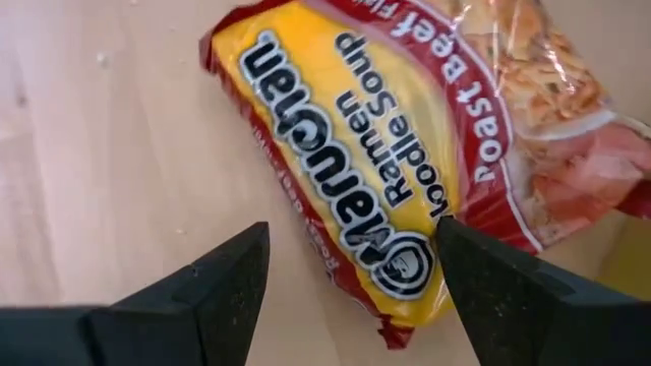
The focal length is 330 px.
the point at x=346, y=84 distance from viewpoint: 10 centimetres.
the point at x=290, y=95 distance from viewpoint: 10 centimetres.
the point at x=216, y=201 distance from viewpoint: 13 centimetres.
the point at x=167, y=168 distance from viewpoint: 13 centimetres.
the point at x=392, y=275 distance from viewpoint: 10 centimetres.
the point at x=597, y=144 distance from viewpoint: 10 centimetres.
